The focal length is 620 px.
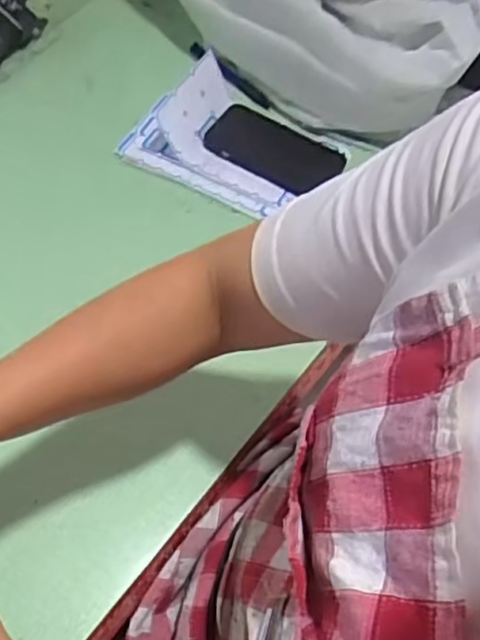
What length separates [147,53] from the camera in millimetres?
862

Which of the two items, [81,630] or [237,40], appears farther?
[237,40]

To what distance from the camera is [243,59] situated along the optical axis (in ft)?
2.57

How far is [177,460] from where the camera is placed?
523 mm

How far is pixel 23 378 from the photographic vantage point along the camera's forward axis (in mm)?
359

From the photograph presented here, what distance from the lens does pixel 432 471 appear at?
24.6cm

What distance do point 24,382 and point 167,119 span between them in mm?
450

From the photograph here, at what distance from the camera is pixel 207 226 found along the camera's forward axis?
27.60 inches

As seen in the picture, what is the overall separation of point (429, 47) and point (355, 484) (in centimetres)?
56.7

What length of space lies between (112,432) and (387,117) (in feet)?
1.50

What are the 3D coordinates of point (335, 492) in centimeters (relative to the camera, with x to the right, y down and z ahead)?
(4.2, 7.7, 27.7)

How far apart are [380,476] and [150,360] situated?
0.18 m

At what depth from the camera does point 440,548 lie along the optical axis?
0.23 meters

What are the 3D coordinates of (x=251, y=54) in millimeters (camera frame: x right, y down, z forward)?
(3, -280, 769)

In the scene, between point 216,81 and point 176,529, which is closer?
point 176,529

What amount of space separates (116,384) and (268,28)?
0.49 metres

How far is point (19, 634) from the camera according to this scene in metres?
0.42

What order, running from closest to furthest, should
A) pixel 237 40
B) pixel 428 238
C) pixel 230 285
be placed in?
1. pixel 428 238
2. pixel 230 285
3. pixel 237 40

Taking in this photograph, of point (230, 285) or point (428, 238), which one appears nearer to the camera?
point (428, 238)

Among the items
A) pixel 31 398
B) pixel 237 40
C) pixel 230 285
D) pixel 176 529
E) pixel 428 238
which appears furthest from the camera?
pixel 237 40

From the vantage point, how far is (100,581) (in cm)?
45.7

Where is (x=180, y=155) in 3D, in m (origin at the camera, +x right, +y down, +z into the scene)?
(-0.072, -0.174, 0.734)

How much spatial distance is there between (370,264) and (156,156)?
45.5cm
